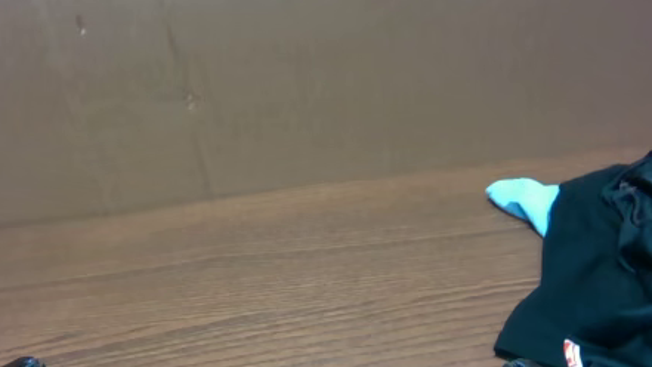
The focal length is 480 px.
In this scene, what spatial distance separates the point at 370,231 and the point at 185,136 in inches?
10.39

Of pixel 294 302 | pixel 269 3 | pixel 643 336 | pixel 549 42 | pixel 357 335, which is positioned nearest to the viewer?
pixel 643 336

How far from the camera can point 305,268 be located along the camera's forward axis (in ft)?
1.502

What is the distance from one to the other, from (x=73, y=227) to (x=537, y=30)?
62.0 cm

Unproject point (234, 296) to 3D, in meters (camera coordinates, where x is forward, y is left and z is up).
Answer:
(0.427, 0.084, -0.103)

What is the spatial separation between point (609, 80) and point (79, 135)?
25.81 inches

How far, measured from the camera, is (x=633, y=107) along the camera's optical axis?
635 mm

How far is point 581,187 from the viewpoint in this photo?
1.653ft

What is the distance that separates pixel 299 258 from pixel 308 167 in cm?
17.9

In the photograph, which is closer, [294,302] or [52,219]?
[294,302]

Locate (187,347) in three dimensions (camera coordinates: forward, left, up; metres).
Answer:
(0.370, 0.112, -0.132)

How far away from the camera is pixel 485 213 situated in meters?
0.520

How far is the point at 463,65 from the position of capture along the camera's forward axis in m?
0.594

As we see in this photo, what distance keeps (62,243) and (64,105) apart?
0.563ft

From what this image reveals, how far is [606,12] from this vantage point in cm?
58.6

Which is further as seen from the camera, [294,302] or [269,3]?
[269,3]

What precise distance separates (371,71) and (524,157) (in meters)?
0.230

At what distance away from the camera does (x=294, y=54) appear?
0.569 m

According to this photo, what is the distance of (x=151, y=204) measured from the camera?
2.073 ft

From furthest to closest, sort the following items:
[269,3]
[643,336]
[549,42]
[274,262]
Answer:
[549,42], [269,3], [274,262], [643,336]

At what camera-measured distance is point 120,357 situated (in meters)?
0.364

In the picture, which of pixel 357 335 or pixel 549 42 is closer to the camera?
pixel 357 335

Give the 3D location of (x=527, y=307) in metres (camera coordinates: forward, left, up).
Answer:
(0.358, -0.143, -0.089)
